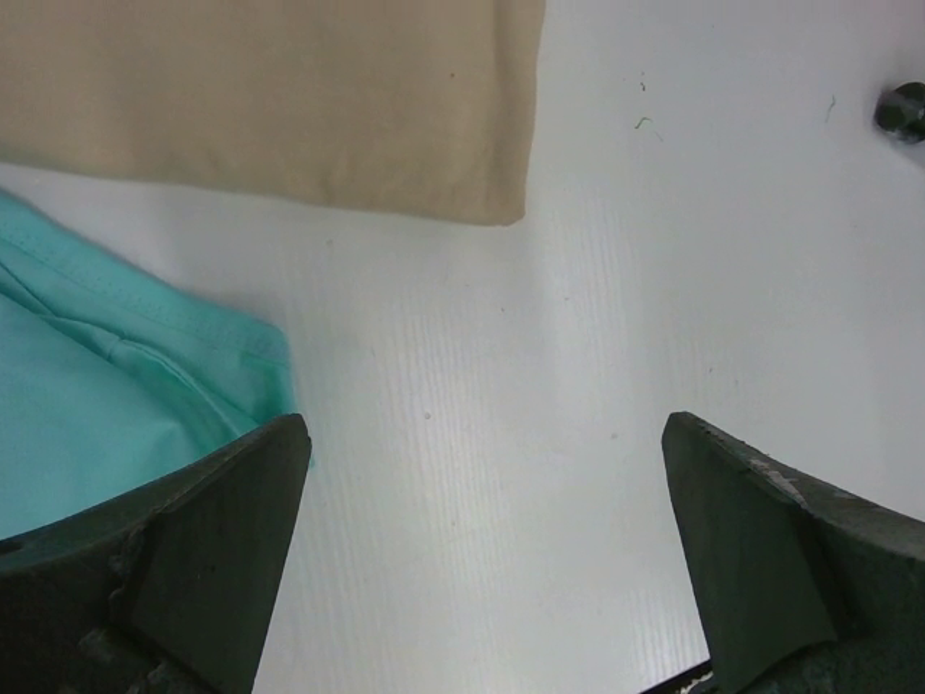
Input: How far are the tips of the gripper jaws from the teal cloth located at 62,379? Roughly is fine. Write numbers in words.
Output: Fifteen centimetres.
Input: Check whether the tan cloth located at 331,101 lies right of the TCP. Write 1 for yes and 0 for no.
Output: 0
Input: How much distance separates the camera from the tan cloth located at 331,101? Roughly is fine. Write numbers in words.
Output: Twenty-three centimetres.
